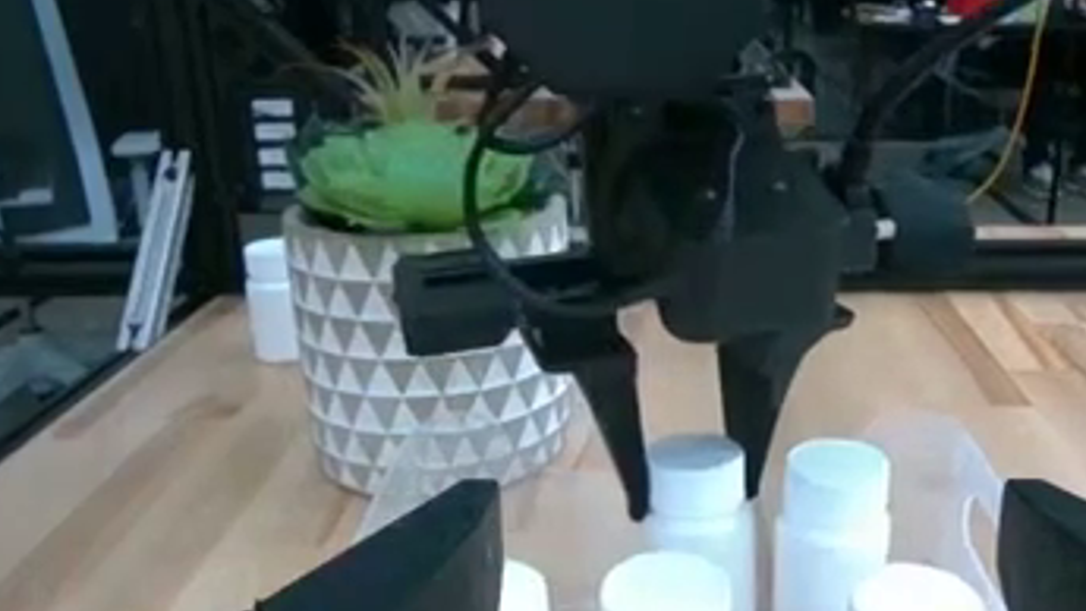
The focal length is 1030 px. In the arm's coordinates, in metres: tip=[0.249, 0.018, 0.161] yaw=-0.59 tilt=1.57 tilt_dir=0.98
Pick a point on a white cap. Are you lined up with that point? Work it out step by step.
White cap: pixel (694, 461)
Going straight down, the gripper lands: below the picture
Offset right in the picture ≈ -0.010 m
Offset up in the picture ≈ 0.220 m
Picture right, in the arm's axes = (cos(yaw), sin(yaw)) = (cos(-0.59), sin(-0.59)) = (0.831, -0.556)
Picture up, in the arm's axes = (-sin(yaw), cos(yaw)) = (0.556, 0.831)
Move = offset right · picture right + offset up · picture up = -0.010 · (0.831, -0.556) + 0.220 · (0.556, 0.831) = (0.114, 0.188) m
New position = tip + move = (0.249, 0.018) + (0.114, 0.188) = (0.363, 0.206) m
Length of the move = √(0.114² + 0.188²) = 0.220 m
Lined up (within 0.02 m)? 0.220 ≥ 0.02, so no
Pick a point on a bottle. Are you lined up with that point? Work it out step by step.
Bottle: pixel (700, 524)
Going straight down, the gripper lands: below the picture
Offset right in the picture ≈ -0.009 m
Offset up in the picture ≈ 0.211 m
Picture right, in the arm's axes = (cos(yaw), sin(yaw)) = (cos(-0.59), sin(-0.59)) = (0.831, -0.556)
Picture up, in the arm's axes = (-sin(yaw), cos(yaw)) = (0.556, 0.831)
Move = offset right · picture right + offset up · picture up = -0.009 · (0.831, -0.556) + 0.211 · (0.556, 0.831) = (0.110, 0.180) m
New position = tip + move = (0.249, 0.018) + (0.110, 0.180) = (0.359, 0.198) m
Length of the move = √(0.110² + 0.180²) = 0.211 m
Lined up (within 0.02 m)? 0.211 ≥ 0.02, so no
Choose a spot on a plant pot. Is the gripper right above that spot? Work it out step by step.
Plant pot: pixel (476, 398)
Going straight down, the gripper lands: below the picture
Offset right in the picture ≈ -0.106 m
Offset up in the picture ≈ 0.330 m
Picture right, in the arm's axes = (cos(yaw), sin(yaw)) = (cos(-0.59), sin(-0.59)) = (0.831, -0.556)
Picture up, in the arm's axes = (-sin(yaw), cos(yaw)) = (0.556, 0.831)
Move = offset right · picture right + offset up · picture up = -0.106 · (0.831, -0.556) + 0.330 · (0.556, 0.831) = (0.095, 0.333) m
New position = tip + move = (0.249, 0.018) + (0.095, 0.333) = (0.344, 0.351) m
Length of the move = √(0.095² + 0.333²) = 0.346 m
Lined up (within 0.02 m)? 0.346 ≥ 0.02, so no
